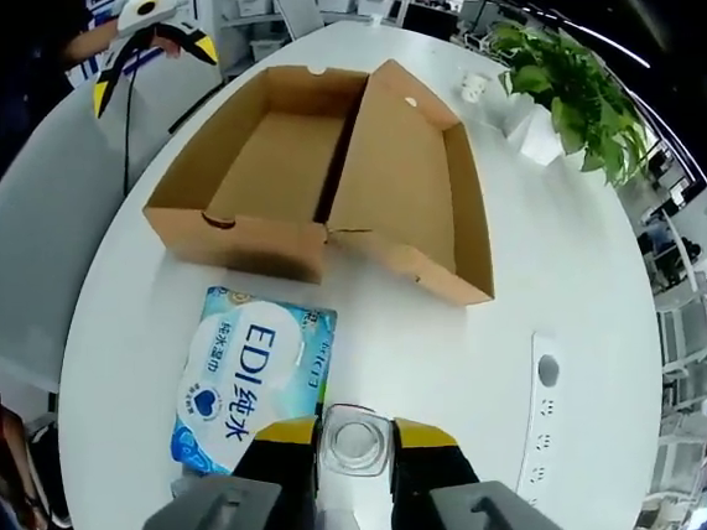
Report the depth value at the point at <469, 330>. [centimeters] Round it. 24 centimeters
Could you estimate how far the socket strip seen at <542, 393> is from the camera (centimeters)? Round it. 22 centimeters
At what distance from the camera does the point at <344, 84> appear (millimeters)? 314 millimeters
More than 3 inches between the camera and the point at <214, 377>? yes
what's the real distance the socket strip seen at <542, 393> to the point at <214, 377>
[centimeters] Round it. 33 centimeters
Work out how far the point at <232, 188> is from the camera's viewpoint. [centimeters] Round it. 28 centimeters
